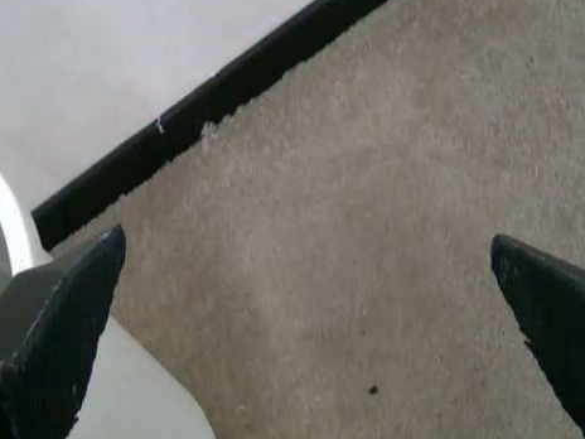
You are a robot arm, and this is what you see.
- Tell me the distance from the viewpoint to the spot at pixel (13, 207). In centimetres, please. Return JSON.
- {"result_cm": 16.2}
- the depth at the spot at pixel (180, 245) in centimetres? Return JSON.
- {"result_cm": 47.0}
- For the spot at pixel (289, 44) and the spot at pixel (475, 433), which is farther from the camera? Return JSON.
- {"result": "spot at pixel (289, 44)"}
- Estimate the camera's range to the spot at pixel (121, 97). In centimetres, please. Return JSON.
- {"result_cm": 44.6}
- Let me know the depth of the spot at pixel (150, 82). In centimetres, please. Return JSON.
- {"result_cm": 45.2}
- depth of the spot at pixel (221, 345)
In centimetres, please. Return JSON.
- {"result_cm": 41.3}
